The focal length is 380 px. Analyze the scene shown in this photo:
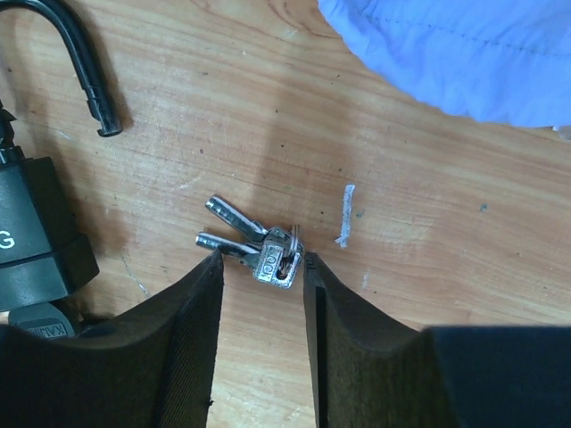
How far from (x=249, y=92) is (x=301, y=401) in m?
0.141

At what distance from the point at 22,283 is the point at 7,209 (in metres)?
0.026

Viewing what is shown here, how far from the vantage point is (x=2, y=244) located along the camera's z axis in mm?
125

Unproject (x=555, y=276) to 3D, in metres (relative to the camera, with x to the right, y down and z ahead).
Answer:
(0.108, 0.025, 0.154)

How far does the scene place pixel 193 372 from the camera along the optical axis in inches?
3.77

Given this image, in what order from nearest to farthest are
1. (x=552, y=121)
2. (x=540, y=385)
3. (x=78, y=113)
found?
(x=540, y=385) < (x=552, y=121) < (x=78, y=113)

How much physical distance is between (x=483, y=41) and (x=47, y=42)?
13.5 centimetres

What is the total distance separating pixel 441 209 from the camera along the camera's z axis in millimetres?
145

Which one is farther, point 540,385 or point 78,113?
point 78,113

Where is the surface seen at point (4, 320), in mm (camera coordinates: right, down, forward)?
(-126, 48, 169)

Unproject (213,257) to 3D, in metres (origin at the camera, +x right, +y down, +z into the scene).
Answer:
(-0.026, 0.015, 0.137)

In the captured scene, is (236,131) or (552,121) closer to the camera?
(552,121)

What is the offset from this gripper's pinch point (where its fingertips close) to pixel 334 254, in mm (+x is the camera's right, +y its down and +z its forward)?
(27, -3, 3)

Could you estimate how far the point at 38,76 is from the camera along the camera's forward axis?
13.0 centimetres

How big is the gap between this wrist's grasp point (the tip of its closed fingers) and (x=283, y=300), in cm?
2.3

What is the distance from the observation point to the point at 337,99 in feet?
0.429

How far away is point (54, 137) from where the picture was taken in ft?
0.452

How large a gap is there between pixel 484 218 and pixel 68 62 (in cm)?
15.9

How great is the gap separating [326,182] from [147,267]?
0.081 meters

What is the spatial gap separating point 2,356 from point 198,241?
115 millimetres

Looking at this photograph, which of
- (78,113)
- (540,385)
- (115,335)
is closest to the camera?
(540,385)

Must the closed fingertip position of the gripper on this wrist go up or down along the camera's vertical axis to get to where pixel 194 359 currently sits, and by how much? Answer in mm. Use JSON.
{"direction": "down", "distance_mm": 18}

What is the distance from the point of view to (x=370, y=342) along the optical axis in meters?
0.067

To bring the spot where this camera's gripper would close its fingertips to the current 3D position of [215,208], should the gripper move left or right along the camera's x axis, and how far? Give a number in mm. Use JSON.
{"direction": "left", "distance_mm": 18}

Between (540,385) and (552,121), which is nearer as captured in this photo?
(540,385)

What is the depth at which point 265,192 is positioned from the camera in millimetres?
144

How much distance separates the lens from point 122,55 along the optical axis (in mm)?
127
